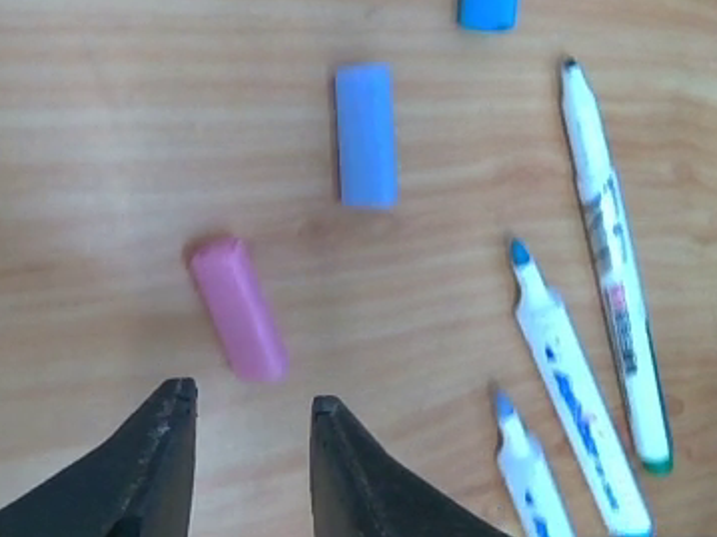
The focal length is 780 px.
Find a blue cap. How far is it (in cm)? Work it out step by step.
Location: (364, 86)
Edges: (363, 64), (369, 208)
Span in the image = √((369 - 363)² + (208 - 64)²) = 144 px
True span ≈ 3.1 cm
Depth = focal length · true span / span in the image = 780 · 3.1 / 144 = 16.8 cm
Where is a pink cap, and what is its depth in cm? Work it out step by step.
Location: (222, 266)
Edges: (212, 242), (266, 380)
Span in the image = √((266 - 212)² + (380 - 242)²) = 148 px
True span ≈ 3.3 cm
Depth = focal length · true span / span in the image = 780 · 3.3 / 148 = 17.4 cm
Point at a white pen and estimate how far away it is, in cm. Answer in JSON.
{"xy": [608, 226], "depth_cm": 20.8}
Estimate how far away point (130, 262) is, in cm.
16.3
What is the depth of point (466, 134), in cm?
19.2
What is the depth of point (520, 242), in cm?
20.6
